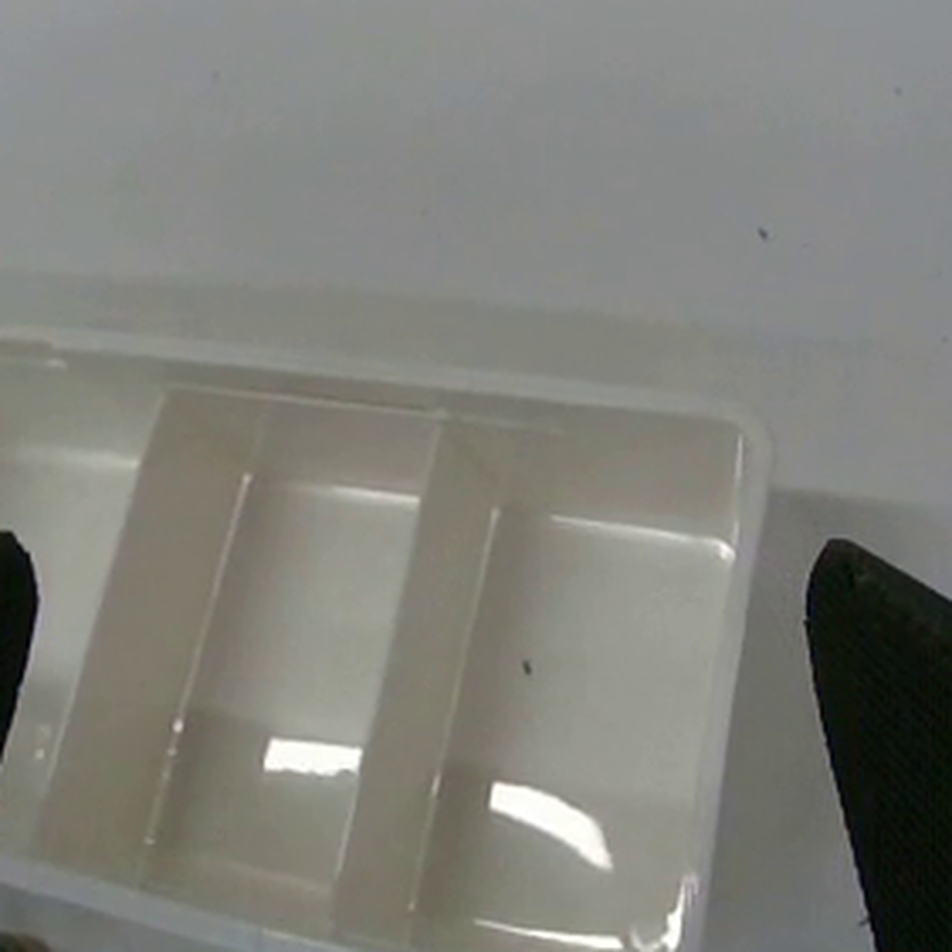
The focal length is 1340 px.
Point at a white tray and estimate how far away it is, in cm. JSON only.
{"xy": [313, 730], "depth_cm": 40.2}
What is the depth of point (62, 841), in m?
0.36
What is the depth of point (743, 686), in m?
0.38
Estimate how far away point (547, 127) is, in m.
0.46
